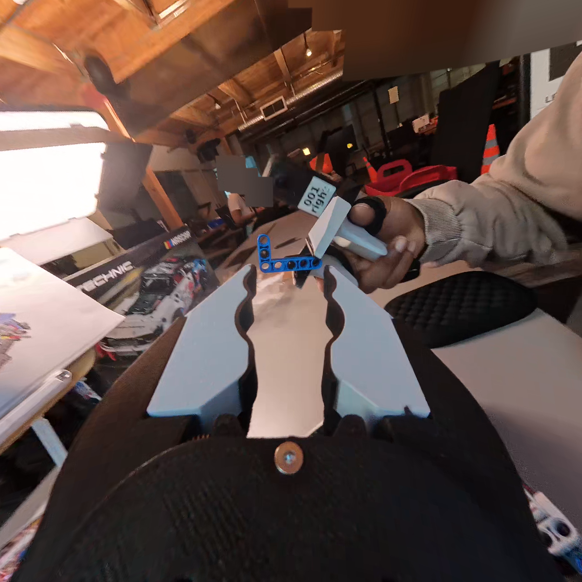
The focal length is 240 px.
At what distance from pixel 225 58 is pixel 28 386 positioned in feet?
14.916

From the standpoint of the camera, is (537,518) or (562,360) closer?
(537,518)

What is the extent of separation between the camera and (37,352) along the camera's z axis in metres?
0.296

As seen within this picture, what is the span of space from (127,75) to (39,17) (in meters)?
0.825

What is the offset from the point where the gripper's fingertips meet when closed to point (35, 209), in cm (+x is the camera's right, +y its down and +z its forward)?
(-47.9, -13.9, 30.4)

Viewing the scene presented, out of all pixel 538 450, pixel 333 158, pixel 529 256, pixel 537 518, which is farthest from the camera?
pixel 333 158

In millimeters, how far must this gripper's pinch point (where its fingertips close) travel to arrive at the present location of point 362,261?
102

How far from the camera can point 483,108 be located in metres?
0.888

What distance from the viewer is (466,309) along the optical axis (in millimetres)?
331

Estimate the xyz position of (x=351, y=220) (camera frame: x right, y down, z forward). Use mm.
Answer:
(52, -61, 211)

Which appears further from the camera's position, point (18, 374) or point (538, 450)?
point (18, 374)

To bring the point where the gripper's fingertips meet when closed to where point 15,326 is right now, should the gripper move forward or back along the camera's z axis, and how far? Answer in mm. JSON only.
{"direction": "forward", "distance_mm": 147}

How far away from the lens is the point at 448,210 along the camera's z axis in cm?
27.4

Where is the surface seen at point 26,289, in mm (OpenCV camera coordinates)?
(-372, -1, 344)

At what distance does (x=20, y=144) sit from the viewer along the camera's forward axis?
0.310m

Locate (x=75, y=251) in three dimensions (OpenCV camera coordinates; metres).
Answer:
(-0.462, -0.085, 0.522)

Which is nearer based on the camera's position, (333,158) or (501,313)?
(501,313)

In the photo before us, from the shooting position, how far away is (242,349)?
0.262 ft

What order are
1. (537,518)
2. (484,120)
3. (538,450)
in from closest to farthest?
(537,518)
(538,450)
(484,120)

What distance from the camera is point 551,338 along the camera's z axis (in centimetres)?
27.3

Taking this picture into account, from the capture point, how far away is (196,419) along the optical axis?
0.203ft

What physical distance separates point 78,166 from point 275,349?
48.7 cm

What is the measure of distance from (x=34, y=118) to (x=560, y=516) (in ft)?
2.186

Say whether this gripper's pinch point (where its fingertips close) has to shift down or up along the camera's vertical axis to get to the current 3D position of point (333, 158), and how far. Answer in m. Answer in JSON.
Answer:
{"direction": "up", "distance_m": 2.202}

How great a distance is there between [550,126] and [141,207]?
208.43 inches

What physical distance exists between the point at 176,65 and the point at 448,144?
3.980m

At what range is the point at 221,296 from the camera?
105 mm
